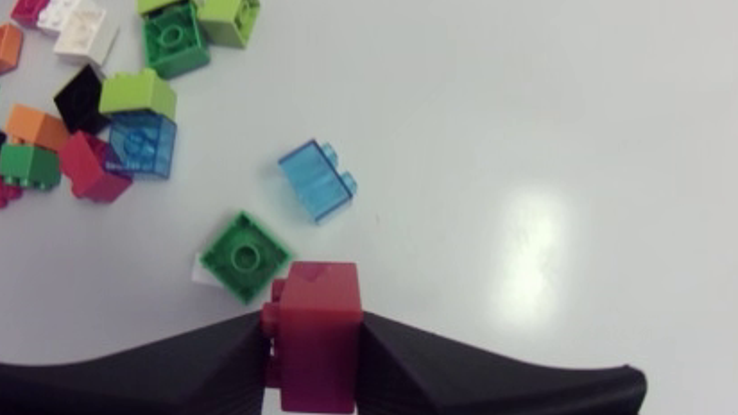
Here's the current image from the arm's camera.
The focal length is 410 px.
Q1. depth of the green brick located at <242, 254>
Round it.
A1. roughly 18 cm

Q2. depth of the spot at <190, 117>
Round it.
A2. roughly 20 cm

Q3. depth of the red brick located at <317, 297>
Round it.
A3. roughly 9 cm

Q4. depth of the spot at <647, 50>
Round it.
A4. roughly 22 cm

